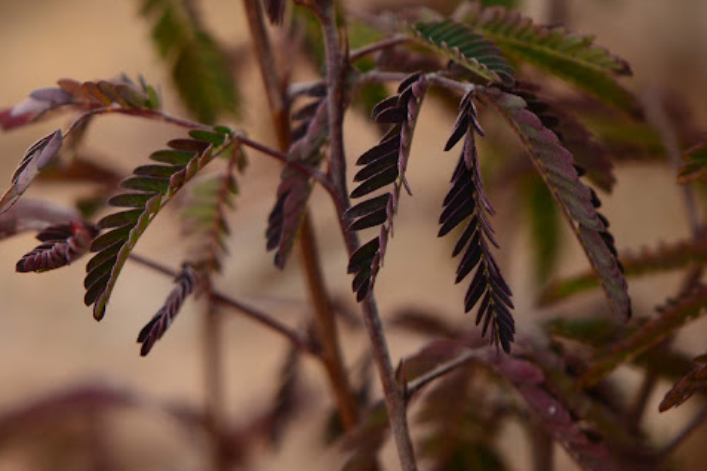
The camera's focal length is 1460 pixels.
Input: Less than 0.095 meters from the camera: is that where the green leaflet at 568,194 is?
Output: No.
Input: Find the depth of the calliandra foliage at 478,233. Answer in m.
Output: 0.218 meters.
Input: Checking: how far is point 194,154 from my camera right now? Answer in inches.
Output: 9.2 inches.
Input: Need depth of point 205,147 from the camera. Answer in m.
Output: 0.236 meters.
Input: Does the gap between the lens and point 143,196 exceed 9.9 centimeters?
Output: Yes.
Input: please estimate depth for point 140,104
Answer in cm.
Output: 24.2 centimeters.
